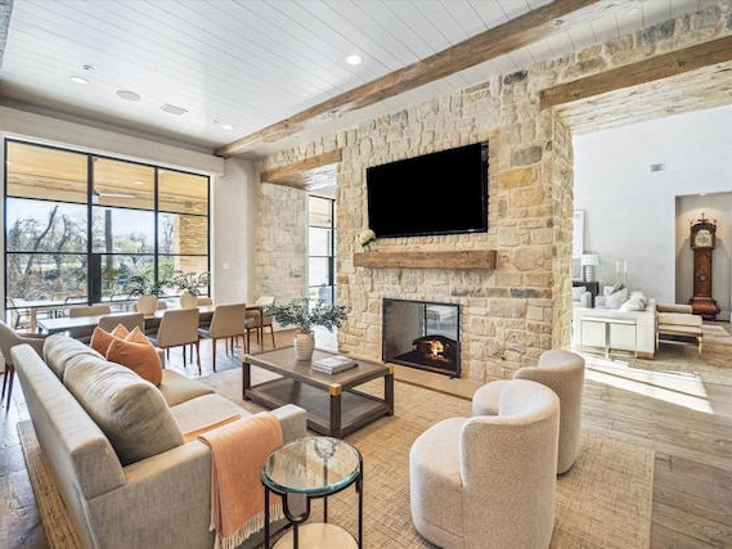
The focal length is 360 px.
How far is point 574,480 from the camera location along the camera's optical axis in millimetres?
2162

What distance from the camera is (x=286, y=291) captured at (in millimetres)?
6989

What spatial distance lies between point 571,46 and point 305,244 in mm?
5319

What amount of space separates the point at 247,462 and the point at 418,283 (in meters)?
3.12

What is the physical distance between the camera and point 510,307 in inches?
143

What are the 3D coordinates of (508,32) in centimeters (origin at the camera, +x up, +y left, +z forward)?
(183, -108, 275)

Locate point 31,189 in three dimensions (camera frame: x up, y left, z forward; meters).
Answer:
(1.07, 4.21, 4.57)

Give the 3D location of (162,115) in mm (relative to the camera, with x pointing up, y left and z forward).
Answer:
(2057, 2625, 4687)

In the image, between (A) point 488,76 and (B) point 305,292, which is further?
(B) point 305,292

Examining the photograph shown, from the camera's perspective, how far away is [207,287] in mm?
6232

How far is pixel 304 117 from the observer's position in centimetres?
446

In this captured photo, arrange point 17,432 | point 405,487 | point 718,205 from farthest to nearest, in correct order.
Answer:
1. point 718,205
2. point 17,432
3. point 405,487

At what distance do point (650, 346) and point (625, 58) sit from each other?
11.5 ft

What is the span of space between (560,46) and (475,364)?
306cm

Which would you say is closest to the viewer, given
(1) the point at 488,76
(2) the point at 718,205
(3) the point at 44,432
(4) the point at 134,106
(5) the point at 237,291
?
(3) the point at 44,432

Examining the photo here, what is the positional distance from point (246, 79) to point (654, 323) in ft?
18.5

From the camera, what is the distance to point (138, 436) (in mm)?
1371

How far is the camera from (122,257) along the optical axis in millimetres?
5301

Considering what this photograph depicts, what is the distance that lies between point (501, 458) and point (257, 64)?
3691mm

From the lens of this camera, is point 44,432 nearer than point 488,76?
Yes

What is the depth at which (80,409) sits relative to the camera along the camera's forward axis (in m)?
1.41

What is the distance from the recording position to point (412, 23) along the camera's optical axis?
282cm

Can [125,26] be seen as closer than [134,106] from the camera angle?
Yes
